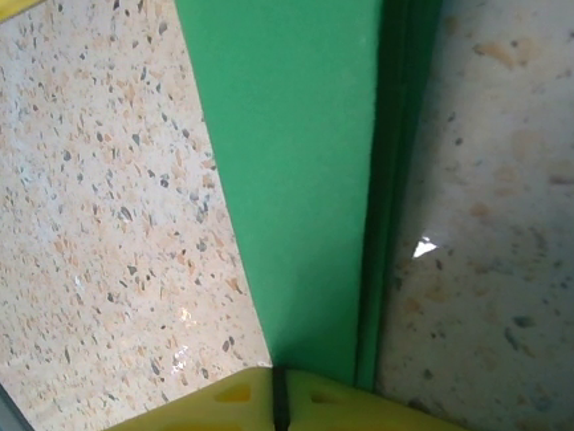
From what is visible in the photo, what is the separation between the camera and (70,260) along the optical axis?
0.498 feet

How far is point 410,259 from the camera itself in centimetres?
7.1

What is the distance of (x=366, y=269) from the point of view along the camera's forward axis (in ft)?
0.241

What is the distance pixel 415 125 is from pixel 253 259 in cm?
3.7

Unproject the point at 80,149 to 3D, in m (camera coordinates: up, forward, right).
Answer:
(0.017, 0.131, -0.053)

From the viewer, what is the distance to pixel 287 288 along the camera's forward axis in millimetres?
84

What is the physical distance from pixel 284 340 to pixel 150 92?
0.056m

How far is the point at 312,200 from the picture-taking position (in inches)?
2.96

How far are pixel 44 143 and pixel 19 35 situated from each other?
0.031 meters

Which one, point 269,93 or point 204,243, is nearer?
point 269,93

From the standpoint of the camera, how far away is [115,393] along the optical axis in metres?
0.150

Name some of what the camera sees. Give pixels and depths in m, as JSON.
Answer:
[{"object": "paper", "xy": [300, 117], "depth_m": 0.073}]

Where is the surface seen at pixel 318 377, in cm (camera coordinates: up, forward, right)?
(-2.6, 8.4, 0.5)

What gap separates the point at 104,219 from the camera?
131mm

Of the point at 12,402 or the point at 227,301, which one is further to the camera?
the point at 12,402

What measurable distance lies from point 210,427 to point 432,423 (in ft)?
0.097

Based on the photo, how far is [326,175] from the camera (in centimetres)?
7.2

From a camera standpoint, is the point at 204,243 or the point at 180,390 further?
the point at 180,390
